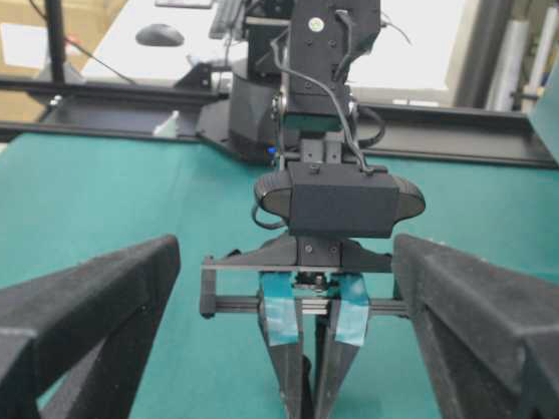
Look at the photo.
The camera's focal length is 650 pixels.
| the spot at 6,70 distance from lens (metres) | 2.23 |
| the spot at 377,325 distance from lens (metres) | 0.54 |
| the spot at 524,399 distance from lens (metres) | 0.09 |
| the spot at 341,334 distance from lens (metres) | 0.39 |
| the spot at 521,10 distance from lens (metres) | 2.83 |
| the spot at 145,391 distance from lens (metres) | 0.45 |
